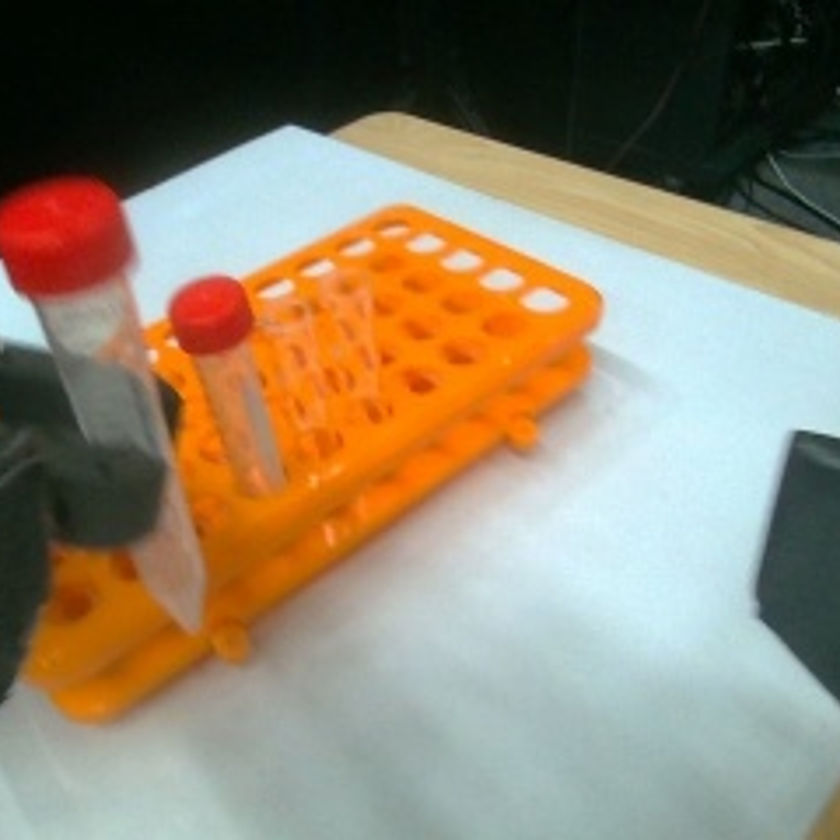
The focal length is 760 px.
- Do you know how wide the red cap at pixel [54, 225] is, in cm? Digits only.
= 2.0
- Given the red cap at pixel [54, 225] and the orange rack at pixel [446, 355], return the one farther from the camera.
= orange rack
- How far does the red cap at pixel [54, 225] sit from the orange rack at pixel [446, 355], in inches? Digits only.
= 7.3
